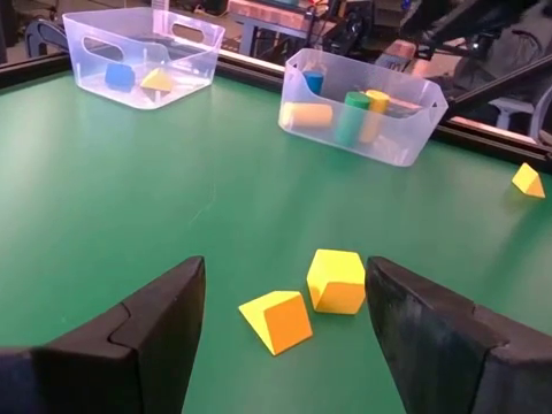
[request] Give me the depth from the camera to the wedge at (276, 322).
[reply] Approx. 8.6 in.
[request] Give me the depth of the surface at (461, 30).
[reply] Approx. 14.2 in.
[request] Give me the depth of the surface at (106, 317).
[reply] Approx. 2.6 in.
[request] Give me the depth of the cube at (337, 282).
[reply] Approx. 9.3 in.
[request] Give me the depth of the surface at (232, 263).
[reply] Approx. 10.7 in.
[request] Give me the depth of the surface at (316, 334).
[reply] Approx. 9.3 in.
